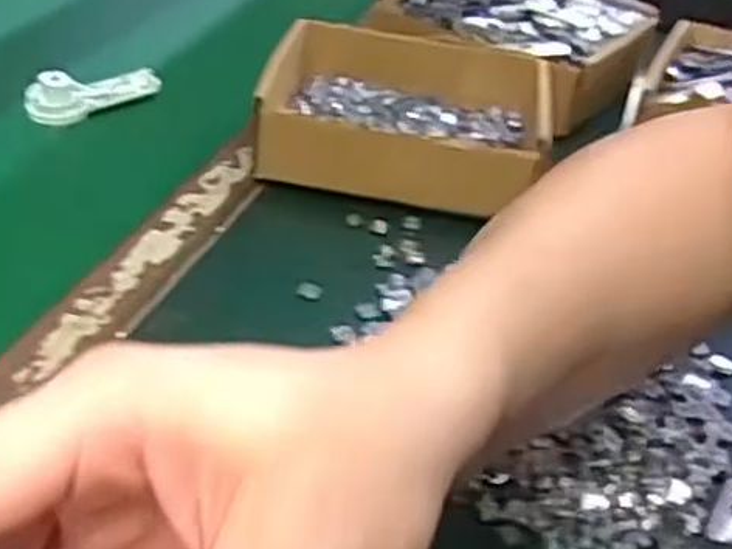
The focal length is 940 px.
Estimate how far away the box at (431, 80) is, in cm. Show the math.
Edge pixels: (254, 95), (551, 144)
True size ≈ 18.9 cm
Apparent size = sqrt((551 - 254)^2 + (144 - 95)^2) = 301 px
Distance = focal length * true size / apparent size = 940 * 18.9 / 301 = 59.0 cm
